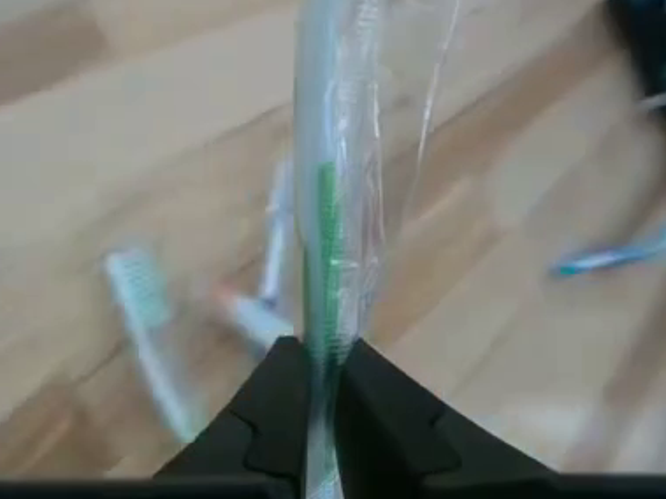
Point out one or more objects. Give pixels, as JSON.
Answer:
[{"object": "green handle", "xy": [329, 238]}]

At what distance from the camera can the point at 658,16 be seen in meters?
0.526

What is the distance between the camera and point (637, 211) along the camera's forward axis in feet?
1.620

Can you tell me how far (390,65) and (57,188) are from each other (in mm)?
205

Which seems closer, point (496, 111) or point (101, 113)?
point (101, 113)

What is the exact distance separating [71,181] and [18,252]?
0.033 meters

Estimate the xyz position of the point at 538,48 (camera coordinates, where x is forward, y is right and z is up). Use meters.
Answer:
(0.443, 0.151, 0.150)

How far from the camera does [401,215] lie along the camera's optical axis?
0.316m

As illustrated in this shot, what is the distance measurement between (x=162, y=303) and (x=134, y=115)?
0.078m

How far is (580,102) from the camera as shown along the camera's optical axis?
468mm

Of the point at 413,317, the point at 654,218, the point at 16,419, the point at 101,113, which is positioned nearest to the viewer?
the point at 16,419

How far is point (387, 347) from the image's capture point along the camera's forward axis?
291 millimetres

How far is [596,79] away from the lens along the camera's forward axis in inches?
19.41

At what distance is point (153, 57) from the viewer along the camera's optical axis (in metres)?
0.237

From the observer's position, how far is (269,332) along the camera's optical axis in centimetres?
23.2

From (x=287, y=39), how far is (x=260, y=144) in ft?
0.203

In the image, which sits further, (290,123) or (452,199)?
(452,199)

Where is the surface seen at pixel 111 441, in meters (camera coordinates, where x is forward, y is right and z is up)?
(0.197, -0.080, -0.070)
